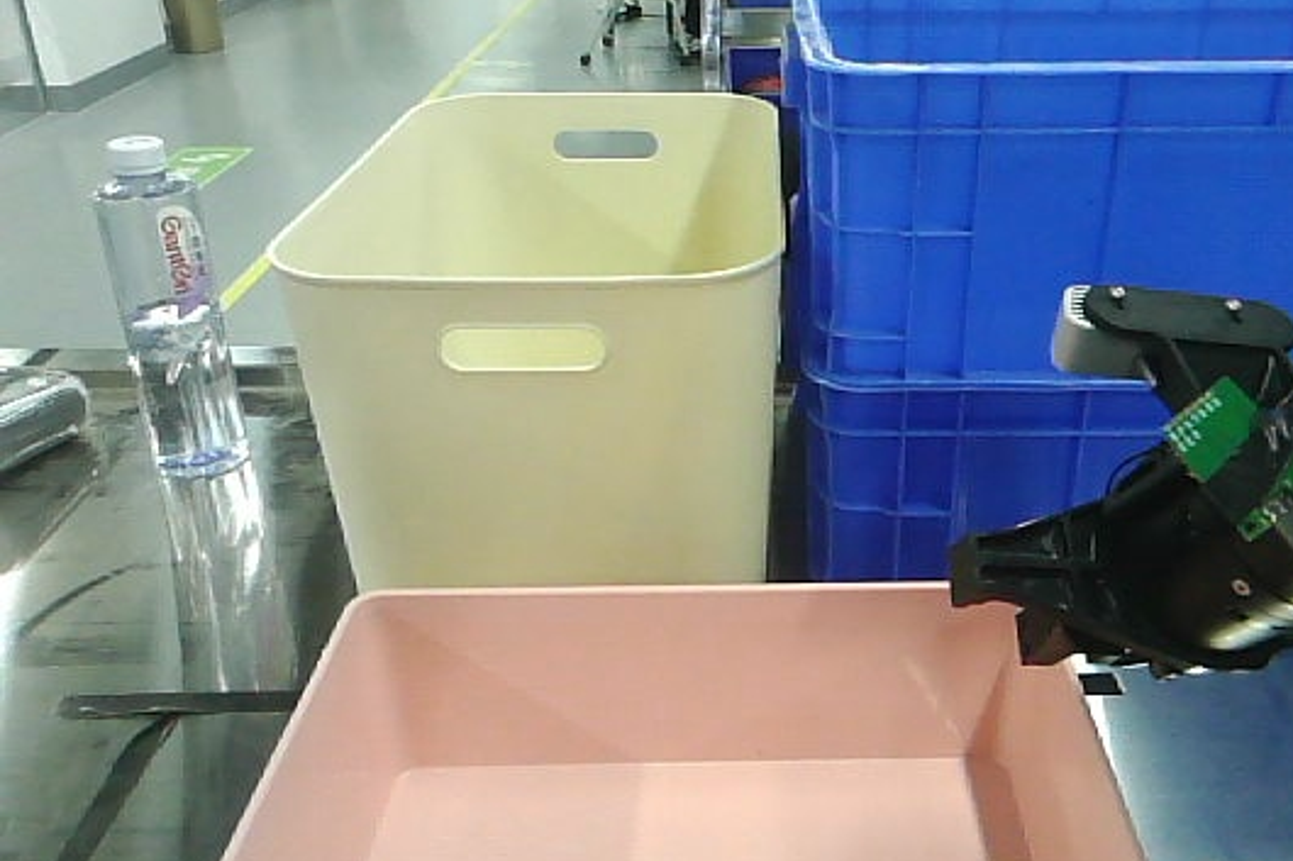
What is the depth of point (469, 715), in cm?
58.3
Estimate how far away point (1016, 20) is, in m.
0.822
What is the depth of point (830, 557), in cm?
67.9
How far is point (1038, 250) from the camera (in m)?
0.581
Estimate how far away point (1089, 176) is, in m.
0.566
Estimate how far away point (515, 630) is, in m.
0.562
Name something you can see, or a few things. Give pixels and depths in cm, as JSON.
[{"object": "pink plastic bin", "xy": [689, 786], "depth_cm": 58.3}, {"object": "clear water bottle", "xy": [154, 220], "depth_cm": 77.1}, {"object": "lower blue crate", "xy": [891, 471], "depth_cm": 63.8}, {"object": "large blue crate", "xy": [974, 147], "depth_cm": 55.8}, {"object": "green circuit board", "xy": [1221, 428], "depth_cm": 34.1}, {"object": "cream plastic bin", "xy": [540, 345], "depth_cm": 94.6}]
